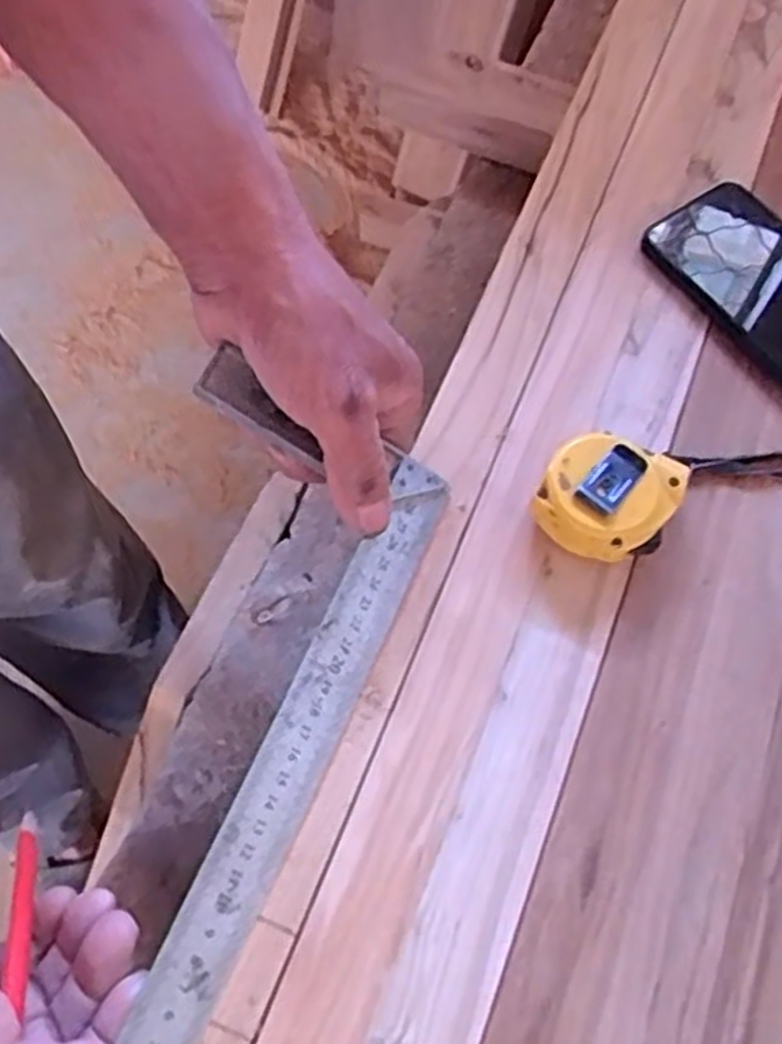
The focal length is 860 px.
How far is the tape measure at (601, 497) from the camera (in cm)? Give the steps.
Opposite edges: (545, 469), (665, 525)
True size: about 6.1 cm
Size in pixels = sqrt((665 - 545)^2 + (525 - 469)^2) = 132 px
Depth = focal length * true size / size in pixels = 860 * 6.1 / 132 = 39.7 cm
